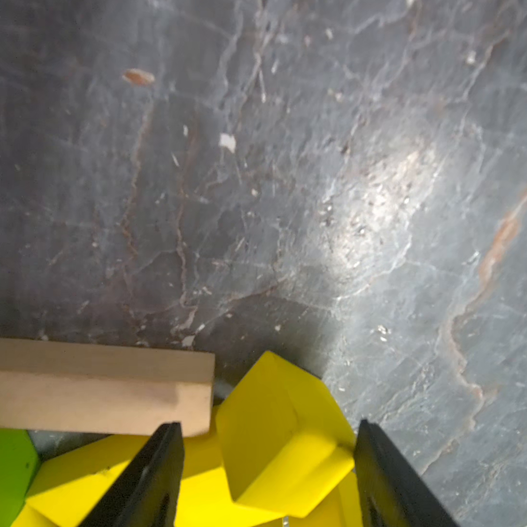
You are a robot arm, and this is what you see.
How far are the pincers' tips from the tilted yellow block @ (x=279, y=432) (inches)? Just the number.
0.4
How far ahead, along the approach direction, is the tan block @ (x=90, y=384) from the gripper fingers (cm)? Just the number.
0.9
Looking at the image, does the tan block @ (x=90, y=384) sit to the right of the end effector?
No
